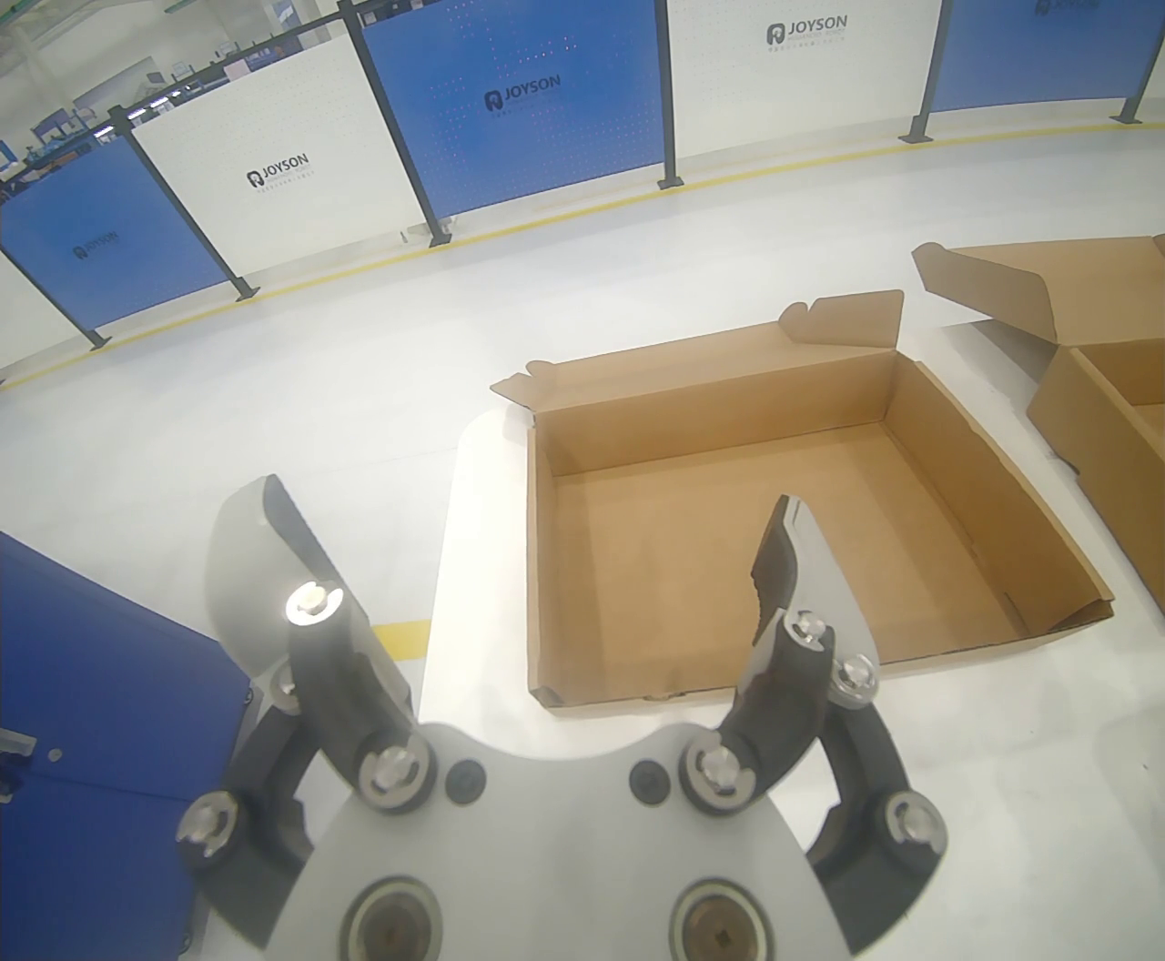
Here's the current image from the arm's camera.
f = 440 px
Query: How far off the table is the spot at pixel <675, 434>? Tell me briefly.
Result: Its height is 0.9 inches.
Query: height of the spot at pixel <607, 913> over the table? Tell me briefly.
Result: Its height is 9.7 inches.
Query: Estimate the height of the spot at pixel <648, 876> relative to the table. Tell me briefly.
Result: Its height is 9.6 inches.
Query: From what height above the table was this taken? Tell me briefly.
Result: It's 12.4 inches up.
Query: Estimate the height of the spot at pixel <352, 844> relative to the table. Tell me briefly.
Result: Its height is 9.8 inches.
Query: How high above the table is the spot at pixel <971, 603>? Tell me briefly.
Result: It's 0.0 inches up.
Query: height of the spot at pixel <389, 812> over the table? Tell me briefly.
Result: Its height is 9.8 inches.
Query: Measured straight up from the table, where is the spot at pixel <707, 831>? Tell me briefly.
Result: It's 9.5 inches up.
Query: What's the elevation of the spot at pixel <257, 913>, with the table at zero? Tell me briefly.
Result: Its height is 9.7 inches.
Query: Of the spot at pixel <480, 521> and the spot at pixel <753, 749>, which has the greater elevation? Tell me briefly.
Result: The spot at pixel <753, 749> is higher.
